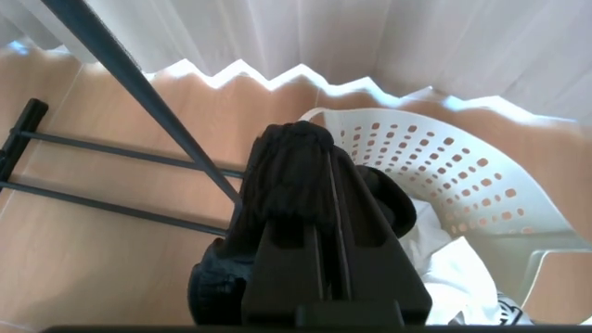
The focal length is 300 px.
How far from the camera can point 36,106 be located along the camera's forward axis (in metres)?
0.963

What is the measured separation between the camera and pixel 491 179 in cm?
56.3

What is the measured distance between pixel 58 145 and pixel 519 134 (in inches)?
55.70

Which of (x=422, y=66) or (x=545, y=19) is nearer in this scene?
(x=545, y=19)

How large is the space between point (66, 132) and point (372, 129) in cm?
95.3

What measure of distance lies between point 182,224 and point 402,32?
2.434 ft

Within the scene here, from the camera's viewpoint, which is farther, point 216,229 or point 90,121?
point 90,121

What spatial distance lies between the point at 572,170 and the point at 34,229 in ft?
5.018

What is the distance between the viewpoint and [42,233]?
83.2 cm

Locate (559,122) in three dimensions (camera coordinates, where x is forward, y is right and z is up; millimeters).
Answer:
(885, 779, 129)

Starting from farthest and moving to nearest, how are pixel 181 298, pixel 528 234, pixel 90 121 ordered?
pixel 90 121 → pixel 181 298 → pixel 528 234

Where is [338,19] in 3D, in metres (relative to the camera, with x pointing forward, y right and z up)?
(0.702, 0.099, 0.342)

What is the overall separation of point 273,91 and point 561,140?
881mm

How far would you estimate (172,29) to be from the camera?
842 millimetres

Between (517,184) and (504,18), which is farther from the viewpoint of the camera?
(504,18)

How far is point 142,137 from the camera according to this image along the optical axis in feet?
3.061

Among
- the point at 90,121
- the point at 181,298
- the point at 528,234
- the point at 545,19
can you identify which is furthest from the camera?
the point at 90,121

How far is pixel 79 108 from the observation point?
0.984 m

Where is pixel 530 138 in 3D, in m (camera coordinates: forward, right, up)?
(0.891, 0.698, 0.083)

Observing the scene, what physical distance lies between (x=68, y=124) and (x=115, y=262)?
1.631 ft

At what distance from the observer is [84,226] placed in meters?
0.835

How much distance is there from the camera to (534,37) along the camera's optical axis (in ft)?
2.138

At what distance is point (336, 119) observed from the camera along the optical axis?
21.57 inches
